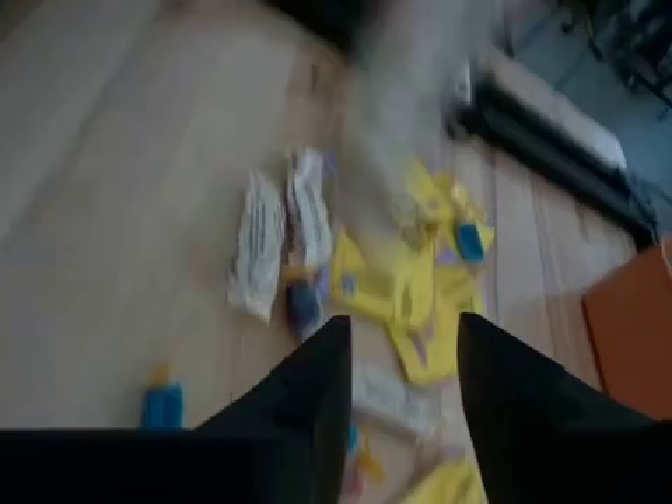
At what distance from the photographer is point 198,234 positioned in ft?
0.764

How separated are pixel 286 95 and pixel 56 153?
0.492 feet

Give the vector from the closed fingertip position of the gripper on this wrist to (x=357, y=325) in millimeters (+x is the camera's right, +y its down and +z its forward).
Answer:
(-2, 23, 149)

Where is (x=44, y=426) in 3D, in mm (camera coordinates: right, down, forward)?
(-106, 63, 167)

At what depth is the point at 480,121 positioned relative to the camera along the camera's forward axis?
412 mm

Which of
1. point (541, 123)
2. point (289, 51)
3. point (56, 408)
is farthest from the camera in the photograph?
point (541, 123)

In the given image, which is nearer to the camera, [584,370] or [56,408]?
[56,408]

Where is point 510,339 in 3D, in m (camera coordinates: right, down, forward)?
(0.034, 0.017, 0.087)

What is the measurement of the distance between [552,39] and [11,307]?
13.060 feet

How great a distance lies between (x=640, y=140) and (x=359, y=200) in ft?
12.954

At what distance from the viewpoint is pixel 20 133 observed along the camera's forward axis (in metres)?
0.209

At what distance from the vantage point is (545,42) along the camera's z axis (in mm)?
3238

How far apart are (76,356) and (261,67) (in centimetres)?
21.7

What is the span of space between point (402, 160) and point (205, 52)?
0.150 metres

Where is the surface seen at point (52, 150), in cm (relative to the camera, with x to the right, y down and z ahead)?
(-13.1, -4.7, 21.3)

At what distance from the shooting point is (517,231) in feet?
1.278

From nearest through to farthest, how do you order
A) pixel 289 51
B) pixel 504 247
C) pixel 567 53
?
pixel 289 51 → pixel 504 247 → pixel 567 53

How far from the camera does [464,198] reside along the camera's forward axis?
344mm

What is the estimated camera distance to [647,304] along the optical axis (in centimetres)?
33.3

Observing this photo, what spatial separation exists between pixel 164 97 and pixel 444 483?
0.259 meters

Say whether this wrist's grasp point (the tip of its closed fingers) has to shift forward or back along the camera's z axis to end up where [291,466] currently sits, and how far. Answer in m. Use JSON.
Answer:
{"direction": "back", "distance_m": 0.056}

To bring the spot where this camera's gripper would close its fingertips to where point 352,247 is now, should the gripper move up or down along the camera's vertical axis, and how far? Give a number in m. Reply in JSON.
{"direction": "up", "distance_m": 0.022}

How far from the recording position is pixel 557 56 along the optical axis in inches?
128.19

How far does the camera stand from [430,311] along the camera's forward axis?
278mm

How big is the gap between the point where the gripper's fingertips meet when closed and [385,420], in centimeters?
13.5

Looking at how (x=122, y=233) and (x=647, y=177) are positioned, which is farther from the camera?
(x=647, y=177)

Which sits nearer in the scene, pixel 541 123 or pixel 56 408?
pixel 56 408
